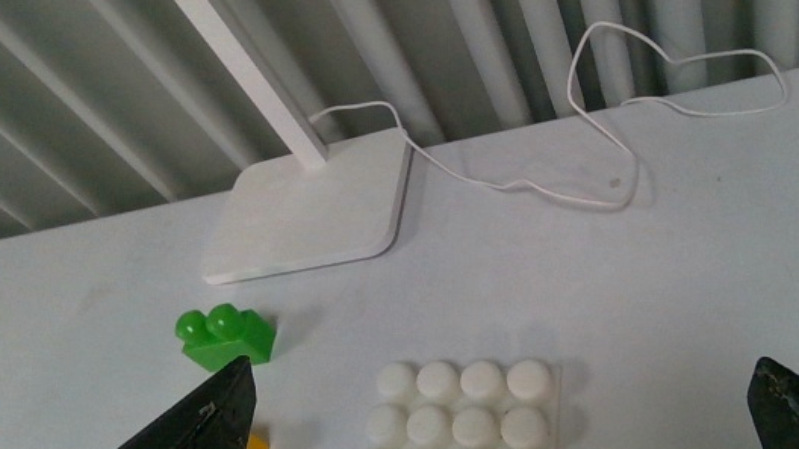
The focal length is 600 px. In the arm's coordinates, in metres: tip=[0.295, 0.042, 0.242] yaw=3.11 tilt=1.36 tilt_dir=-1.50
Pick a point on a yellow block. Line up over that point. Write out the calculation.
Yellow block: at (259, 448)
Spot straight below the gripper: below the picture
Error right in the picture ≈ -0.253 m
Error up in the picture ≈ 0.147 m
Picture right, in the arm's axes = (cos(yaw), sin(yaw)) = (cos(3.11), sin(3.11)) = (-1.000, 0.032)
Picture up, in the arm's axes = (-sin(yaw), cos(yaw)) = (-0.032, -1.000)
Move = error right × picture right + error up × picture up = -0.253 × (-1.000, 0.032) + 0.147 × (-0.032, -1.000) = (0.248, -0.155) m
Target = tip + move = (0.295, 0.042) + (0.248, -0.155) = (0.543, -0.113) m
Length of the move = √(0.248² + (-0.155)²) = 0.292 m
Already lined up (within 0.02 m)? 0.292 ≥ 0.02, so no
